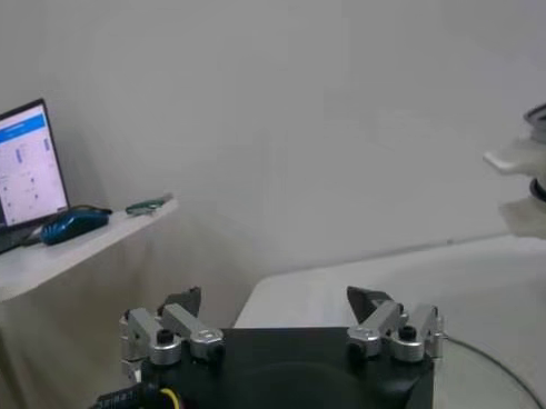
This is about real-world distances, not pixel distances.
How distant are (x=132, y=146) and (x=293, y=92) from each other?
1.172ft

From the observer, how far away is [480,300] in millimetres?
472

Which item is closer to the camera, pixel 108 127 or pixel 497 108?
pixel 497 108

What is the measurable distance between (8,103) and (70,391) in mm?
780

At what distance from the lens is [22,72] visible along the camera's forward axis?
781 mm

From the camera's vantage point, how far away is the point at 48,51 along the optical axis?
0.755m

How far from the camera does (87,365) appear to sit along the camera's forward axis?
947 mm

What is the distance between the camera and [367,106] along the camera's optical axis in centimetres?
63.7

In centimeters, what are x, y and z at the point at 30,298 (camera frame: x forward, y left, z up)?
(93.7, 65.0, -25.1)

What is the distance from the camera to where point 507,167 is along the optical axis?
322mm

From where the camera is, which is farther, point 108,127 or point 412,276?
point 108,127

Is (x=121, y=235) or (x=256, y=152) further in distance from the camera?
(x=256, y=152)

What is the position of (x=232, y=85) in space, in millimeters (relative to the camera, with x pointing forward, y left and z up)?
(681, 76, 223)

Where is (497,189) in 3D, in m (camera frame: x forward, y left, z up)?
(0.624, -0.374, 0.025)

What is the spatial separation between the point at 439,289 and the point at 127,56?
70.0 centimetres

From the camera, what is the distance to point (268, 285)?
27.51 inches

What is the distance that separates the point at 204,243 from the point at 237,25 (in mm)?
435

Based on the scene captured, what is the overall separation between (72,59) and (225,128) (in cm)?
36.6

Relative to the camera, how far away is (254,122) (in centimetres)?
69.1

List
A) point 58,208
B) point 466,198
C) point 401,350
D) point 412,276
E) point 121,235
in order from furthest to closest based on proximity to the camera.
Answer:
point 58,208 → point 466,198 → point 412,276 → point 121,235 → point 401,350

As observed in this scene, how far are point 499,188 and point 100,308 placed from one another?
2.958ft

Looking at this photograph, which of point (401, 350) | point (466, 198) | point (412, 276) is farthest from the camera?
point (466, 198)

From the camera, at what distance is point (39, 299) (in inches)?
36.66
